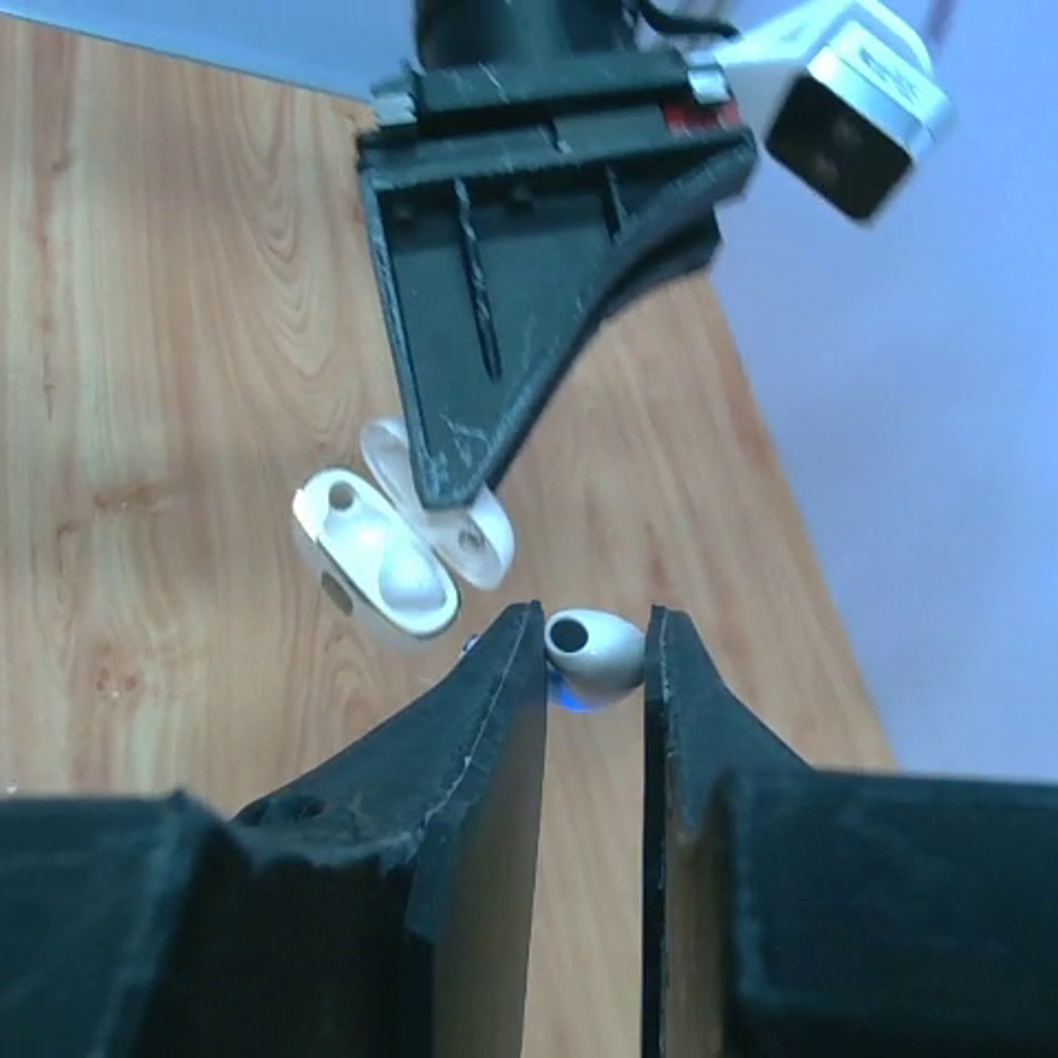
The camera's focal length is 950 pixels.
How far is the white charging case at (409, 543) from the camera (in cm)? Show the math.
Real size ≈ 4.5 cm
Edge pixels: (340, 468), (460, 598)
Size in the image = √((460 - 340)² + (598 - 468)²) = 177 px
Distance = focal length × real size / size in the image = 950 × 4.5 / 177 = 24.2 cm
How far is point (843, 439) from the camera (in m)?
0.63
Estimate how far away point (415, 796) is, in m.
0.08
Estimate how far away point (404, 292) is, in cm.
23.5
